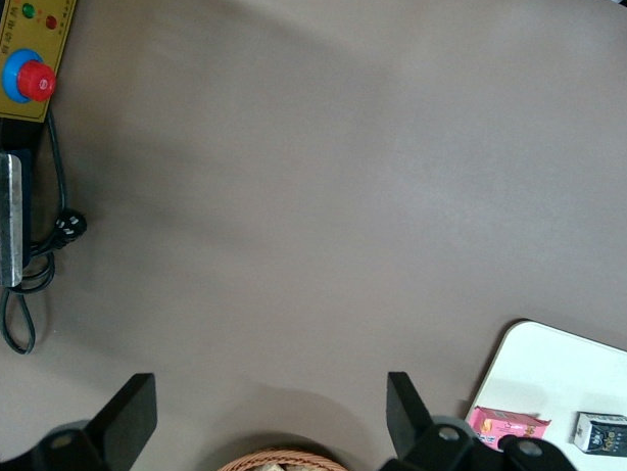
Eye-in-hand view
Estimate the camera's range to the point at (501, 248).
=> Around 0.512 metres.
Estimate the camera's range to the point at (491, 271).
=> Around 0.517 metres.
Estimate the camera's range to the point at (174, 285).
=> Around 0.526 metres.
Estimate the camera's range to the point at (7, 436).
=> Around 0.580 metres.
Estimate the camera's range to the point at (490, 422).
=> Around 0.535 metres.
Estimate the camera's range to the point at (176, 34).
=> Around 0.472 metres.
